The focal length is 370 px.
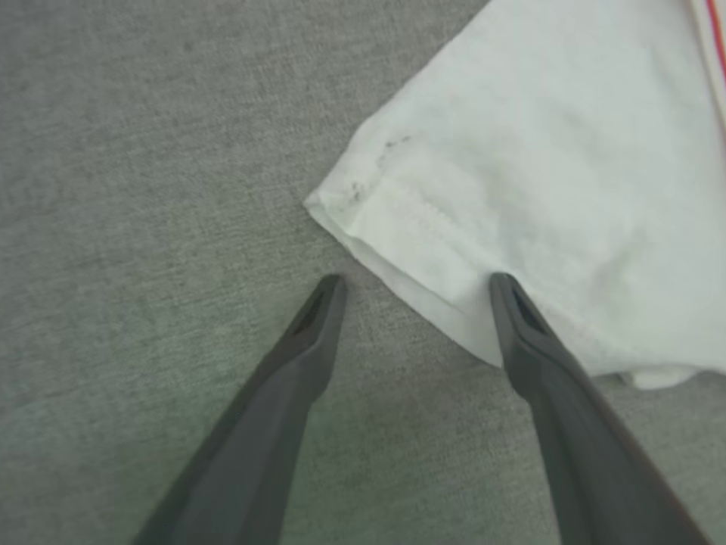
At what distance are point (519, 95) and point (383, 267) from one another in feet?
0.193

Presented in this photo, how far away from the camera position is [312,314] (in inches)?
3.60

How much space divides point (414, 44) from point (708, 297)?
11.1 cm

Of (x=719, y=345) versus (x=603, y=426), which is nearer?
(x=603, y=426)

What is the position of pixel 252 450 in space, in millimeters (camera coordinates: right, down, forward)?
(-18, 30, 64)

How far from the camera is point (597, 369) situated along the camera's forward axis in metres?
0.098

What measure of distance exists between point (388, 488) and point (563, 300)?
7.1cm

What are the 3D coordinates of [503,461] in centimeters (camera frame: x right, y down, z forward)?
(4.0, 5.4, 10.3)

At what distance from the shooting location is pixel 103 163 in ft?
0.316

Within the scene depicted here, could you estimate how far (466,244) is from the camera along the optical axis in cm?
9.5

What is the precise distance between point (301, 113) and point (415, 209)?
0.125ft

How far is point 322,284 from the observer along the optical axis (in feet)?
0.315

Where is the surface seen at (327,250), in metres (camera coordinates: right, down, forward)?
(-0.009, -0.006, 0.097)

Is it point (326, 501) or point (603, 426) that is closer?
point (603, 426)

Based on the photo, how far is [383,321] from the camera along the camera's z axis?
99 millimetres

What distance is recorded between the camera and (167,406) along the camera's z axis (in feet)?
0.326

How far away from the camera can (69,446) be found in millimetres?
100

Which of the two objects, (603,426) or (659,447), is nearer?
(603,426)

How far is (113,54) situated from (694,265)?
0.552 feet

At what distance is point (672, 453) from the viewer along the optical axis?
10.4cm

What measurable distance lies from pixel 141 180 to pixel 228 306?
38 millimetres
